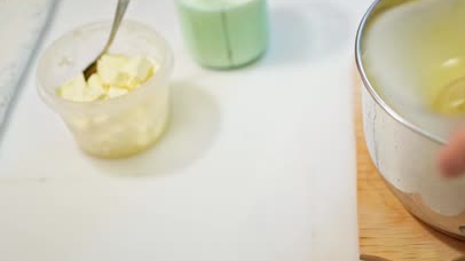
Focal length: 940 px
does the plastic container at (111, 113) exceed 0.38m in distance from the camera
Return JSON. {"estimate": true}
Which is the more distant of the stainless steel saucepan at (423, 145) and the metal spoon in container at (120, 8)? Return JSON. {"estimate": "metal spoon in container"}
